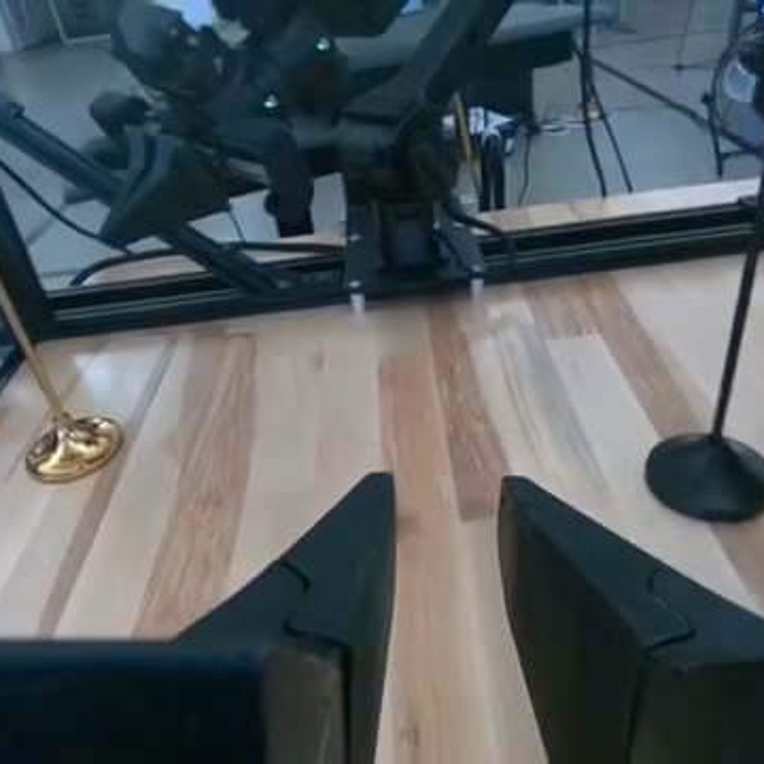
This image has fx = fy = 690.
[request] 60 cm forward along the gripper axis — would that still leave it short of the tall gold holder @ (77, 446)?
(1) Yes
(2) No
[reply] 2
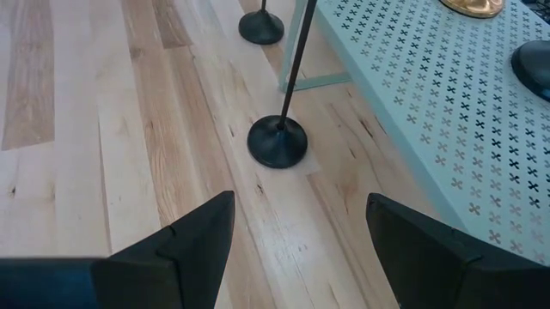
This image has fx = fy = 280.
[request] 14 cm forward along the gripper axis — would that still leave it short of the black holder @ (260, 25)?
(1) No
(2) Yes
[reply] 2
